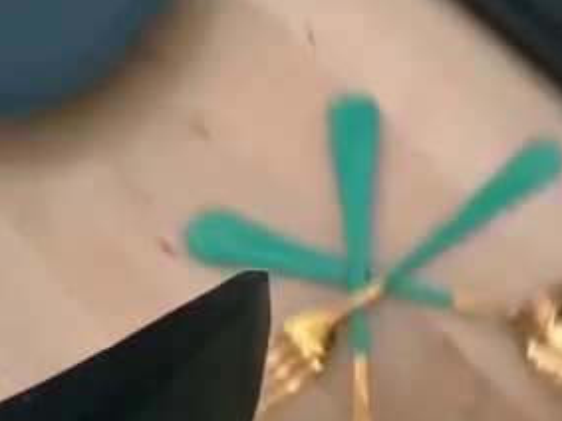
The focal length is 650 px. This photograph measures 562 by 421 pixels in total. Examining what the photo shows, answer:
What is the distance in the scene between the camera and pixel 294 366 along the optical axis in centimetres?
24.8

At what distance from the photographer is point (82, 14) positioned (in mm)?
275

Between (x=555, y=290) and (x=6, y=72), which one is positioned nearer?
(x=555, y=290)

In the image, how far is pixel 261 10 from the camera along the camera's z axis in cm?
28.5

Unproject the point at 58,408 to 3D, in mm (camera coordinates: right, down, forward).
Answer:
(-20, 18, 64)

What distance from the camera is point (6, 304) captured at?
0.271 m

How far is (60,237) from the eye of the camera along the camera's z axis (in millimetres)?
274

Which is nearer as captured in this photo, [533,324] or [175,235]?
[533,324]

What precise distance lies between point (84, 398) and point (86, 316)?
208 mm

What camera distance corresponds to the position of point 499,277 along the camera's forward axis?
0.243 metres

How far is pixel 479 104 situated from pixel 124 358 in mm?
219

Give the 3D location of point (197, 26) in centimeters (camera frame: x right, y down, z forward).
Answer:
(-3.5, -8.1, 28.8)

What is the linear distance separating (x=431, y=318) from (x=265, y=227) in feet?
0.247

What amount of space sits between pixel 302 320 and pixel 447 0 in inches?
5.95

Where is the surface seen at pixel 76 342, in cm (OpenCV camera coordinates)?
(-7.7, 5.0, 26.3)

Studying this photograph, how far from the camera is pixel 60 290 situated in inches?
10.58

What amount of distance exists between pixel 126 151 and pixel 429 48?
0.444ft

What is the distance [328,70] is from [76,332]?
0.145 m

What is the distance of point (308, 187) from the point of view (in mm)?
264

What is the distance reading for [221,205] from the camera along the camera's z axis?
0.267 metres

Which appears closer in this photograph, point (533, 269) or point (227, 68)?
point (533, 269)
